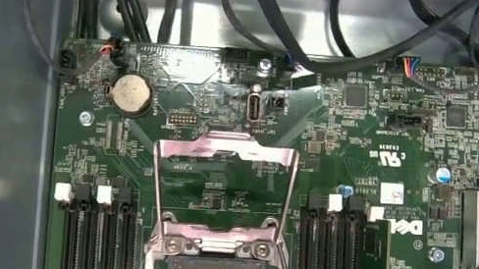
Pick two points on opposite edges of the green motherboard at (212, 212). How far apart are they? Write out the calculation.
Real size: about 23.0 cm
Endpoints: (49, 212), (462, 212)
Size in the image = 462 - 49 = 413 px
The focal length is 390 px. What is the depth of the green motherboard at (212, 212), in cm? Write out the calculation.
Depth = focal length * real size / size in the image = 390 * 23.0 / 413 = 21.7 cm
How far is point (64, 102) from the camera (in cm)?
21.2
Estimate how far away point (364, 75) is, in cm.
22.1
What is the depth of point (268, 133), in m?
0.217
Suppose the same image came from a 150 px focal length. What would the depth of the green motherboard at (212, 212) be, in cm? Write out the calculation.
Depth = focal length * real size / size in the image = 150 * 23.0 / 413 = 8.4 cm
